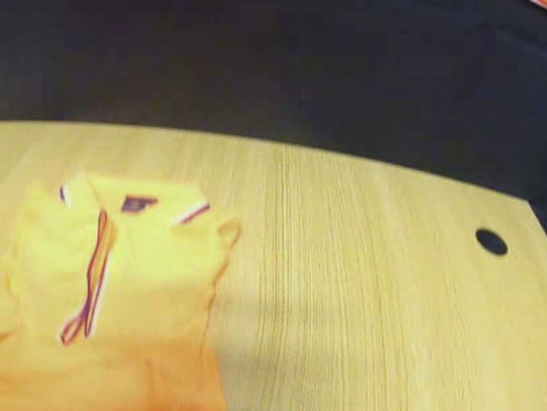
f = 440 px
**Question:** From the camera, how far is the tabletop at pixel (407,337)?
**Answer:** 39.8 centimetres

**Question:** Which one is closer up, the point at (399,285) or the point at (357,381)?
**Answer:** the point at (357,381)

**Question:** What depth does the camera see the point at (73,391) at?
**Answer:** 28.7 centimetres

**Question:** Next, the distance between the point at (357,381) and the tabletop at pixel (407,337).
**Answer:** 8.2 centimetres

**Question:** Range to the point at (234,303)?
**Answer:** 39.9 centimetres

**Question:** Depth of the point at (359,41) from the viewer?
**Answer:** 51.1 centimetres

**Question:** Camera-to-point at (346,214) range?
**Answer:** 54.5 centimetres

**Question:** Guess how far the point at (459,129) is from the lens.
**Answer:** 58.3 centimetres

